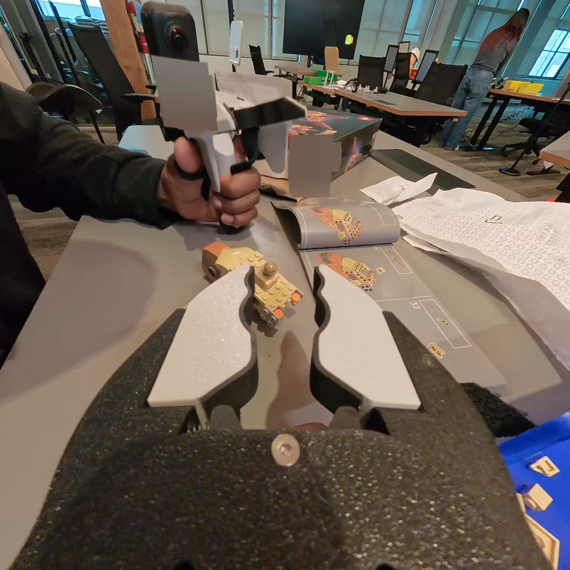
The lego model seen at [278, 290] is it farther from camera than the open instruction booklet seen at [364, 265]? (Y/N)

N.

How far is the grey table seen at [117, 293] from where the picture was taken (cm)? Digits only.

23.0

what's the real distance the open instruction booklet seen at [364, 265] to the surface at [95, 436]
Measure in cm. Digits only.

26.7

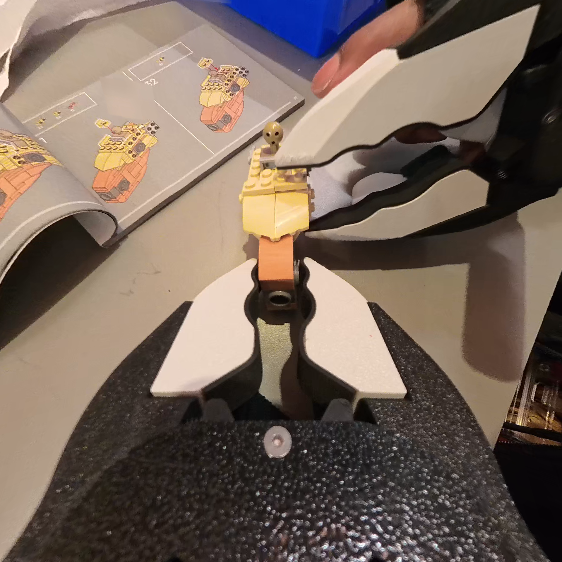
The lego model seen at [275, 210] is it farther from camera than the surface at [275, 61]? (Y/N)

N.

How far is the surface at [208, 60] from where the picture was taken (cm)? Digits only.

20.7

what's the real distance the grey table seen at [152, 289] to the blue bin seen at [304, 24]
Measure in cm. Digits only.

25.1

